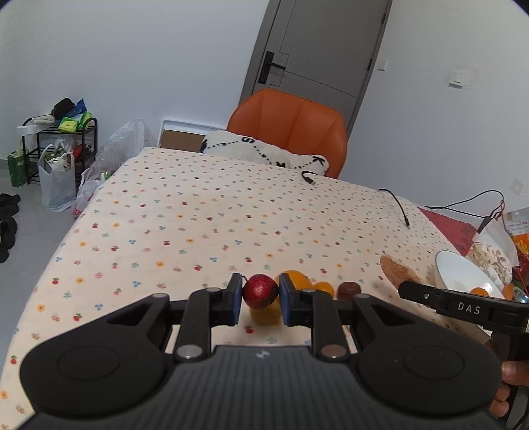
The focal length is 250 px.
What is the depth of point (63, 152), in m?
1.12
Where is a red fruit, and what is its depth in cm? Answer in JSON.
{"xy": [260, 290], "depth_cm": 13.0}
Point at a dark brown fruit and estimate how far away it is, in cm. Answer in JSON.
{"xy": [347, 290], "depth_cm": 23.3}
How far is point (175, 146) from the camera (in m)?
1.50
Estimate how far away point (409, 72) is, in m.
1.12
